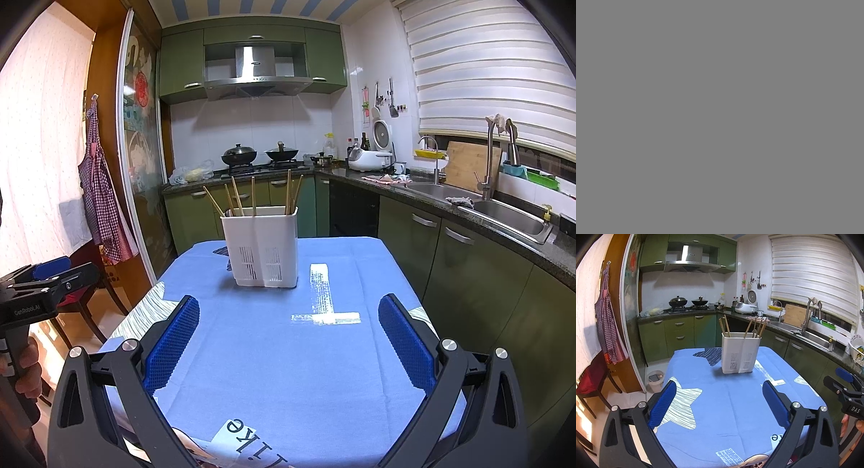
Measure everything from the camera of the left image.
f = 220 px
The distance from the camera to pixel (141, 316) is 0.4 m.
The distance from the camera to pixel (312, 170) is 1.8 m.
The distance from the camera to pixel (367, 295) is 0.4 m.
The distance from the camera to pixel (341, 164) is 2.1 m.
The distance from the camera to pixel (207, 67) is 1.7 m.
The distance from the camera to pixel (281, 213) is 0.4 m.
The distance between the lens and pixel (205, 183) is 1.6 m.
